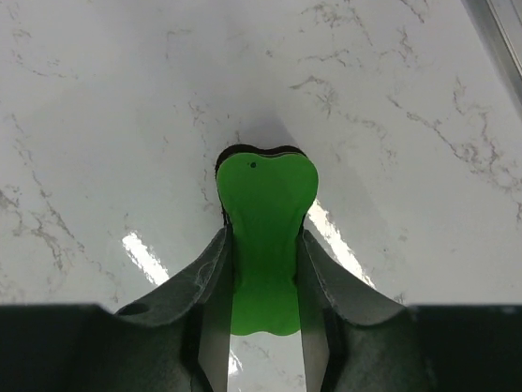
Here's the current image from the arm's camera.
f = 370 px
Query: Now determine: the spot at pixel (96, 168) or the green eraser located at (268, 187), which is farther from the camera?
[A] the green eraser located at (268, 187)
[B] the spot at pixel (96, 168)
Result: B
Query: Please compute the straight-line distance between the green eraser located at (268, 187) and the spot at pixel (96, 168).
[A] 7.9 cm
[B] 15.9 cm
[C] 1.9 cm
[D] 3.9 cm
Result: A
Query: Give an estimate of the distance between the spot at pixel (144, 171) and the spot at pixel (257, 65).
[A] 12.8 cm
[B] 6.7 cm
Result: B
Query: Work out which of the spot at pixel (152, 368) and the spot at pixel (51, 218) is closer to the camera.
[A] the spot at pixel (152, 368)
[B] the spot at pixel (51, 218)
Result: A
Query: How far back from the lens is the spot at pixel (257, 65)?
[A] 15.2 cm
[B] 5.6 cm
[C] 9.2 cm
[D] 3.4 cm
Result: A
